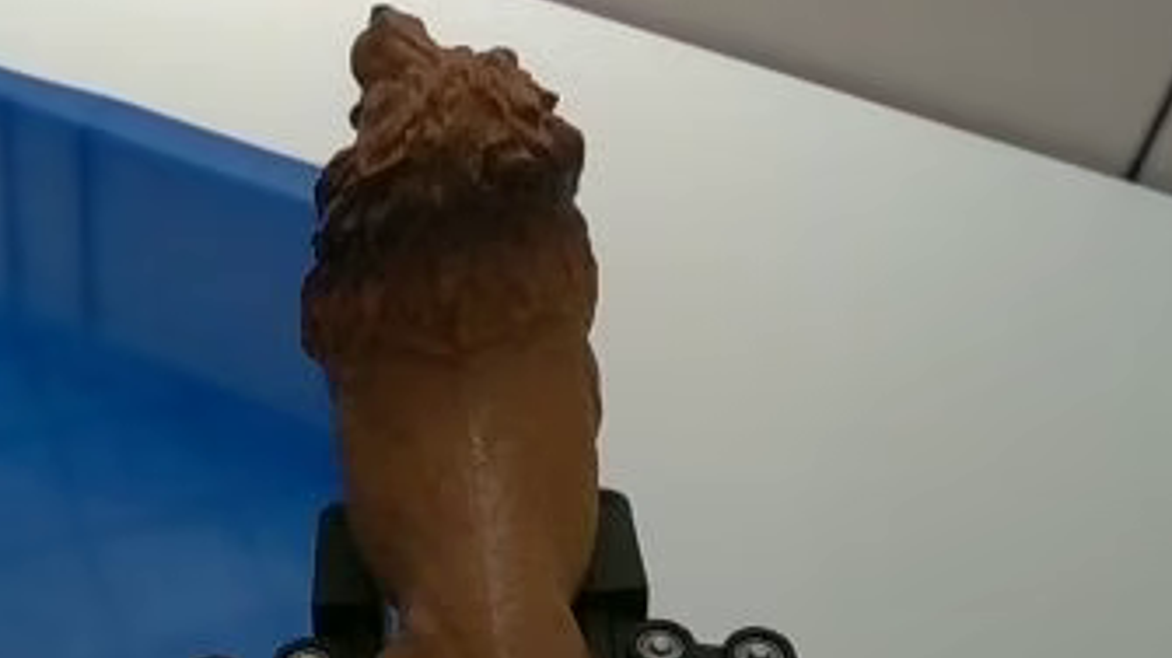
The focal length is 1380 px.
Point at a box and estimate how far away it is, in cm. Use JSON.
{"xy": [5, 99], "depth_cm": 33.8}
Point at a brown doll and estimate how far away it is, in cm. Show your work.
Pixel: (463, 362)
Edges: (336, 418), (599, 410)
Size in pixels = √((599 − 336)² + (418 − 410)²) = 263 px
Actual size ≈ 3.0 cm
Distance = focal length × actual size ÷ size in pixels = 1380 × 3.0 ÷ 263 = 15.7 cm
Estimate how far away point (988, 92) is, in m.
0.520
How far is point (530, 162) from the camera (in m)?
0.152
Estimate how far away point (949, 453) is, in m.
0.380
